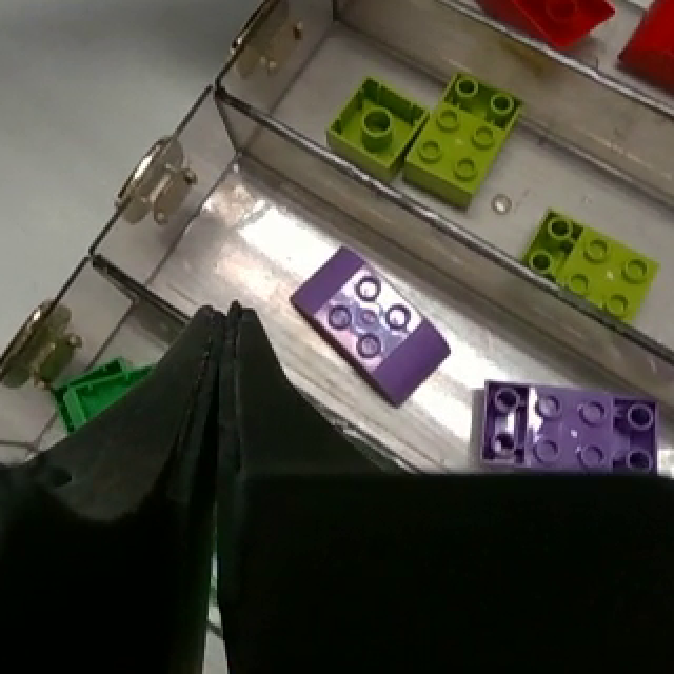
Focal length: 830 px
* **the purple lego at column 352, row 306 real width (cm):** 3.3
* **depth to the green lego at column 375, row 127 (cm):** 36.2
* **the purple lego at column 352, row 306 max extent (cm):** 6.1
